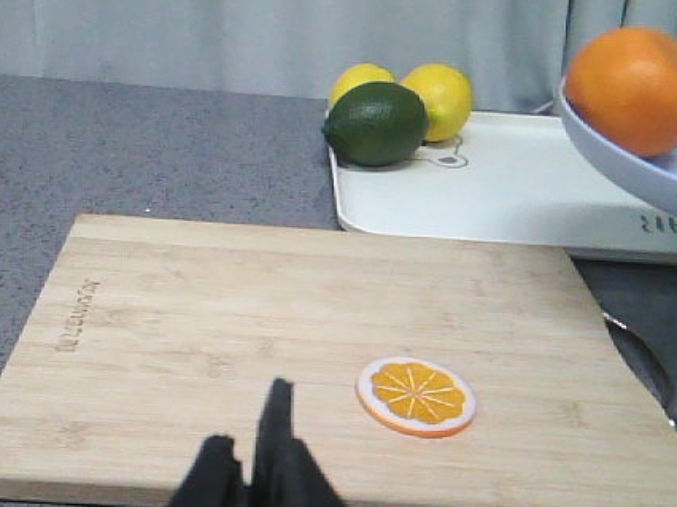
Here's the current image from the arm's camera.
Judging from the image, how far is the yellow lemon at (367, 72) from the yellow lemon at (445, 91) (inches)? 2.9in
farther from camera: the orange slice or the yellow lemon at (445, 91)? The yellow lemon sits farther back.
